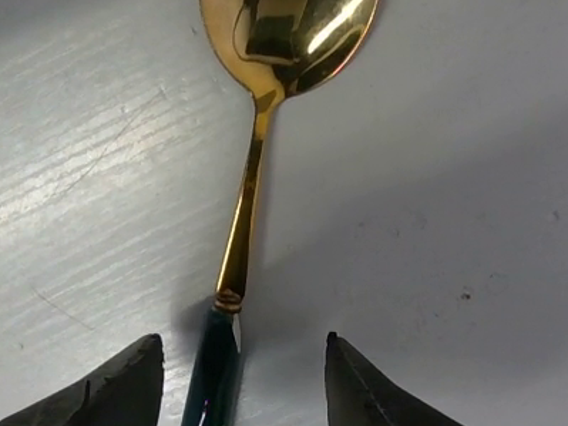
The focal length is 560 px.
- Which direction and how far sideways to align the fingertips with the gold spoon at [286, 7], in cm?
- Right by 1.1 cm.
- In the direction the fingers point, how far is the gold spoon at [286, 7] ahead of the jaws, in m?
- 0.048 m.
